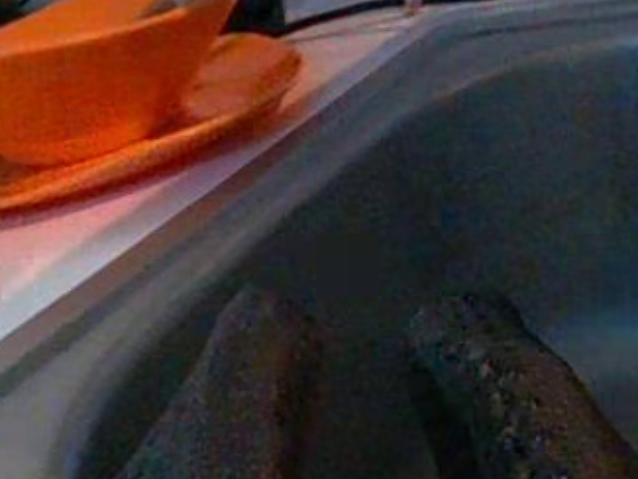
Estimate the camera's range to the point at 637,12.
346 millimeters

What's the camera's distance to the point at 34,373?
202 millimeters

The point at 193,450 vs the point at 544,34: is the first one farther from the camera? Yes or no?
no

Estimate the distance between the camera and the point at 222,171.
307 millimeters

